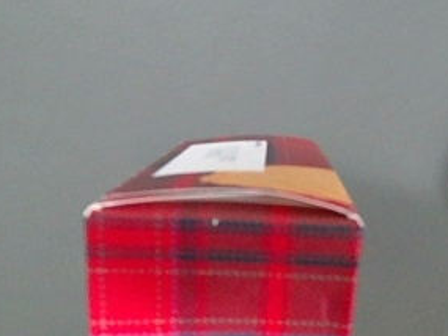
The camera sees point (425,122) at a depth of 49.3 cm.
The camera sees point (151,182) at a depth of 9.0 cm.
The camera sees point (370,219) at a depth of 51.6 cm.
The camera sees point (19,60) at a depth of 50.1 cm.
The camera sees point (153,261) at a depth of 8.1 cm.
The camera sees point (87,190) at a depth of 52.2 cm.
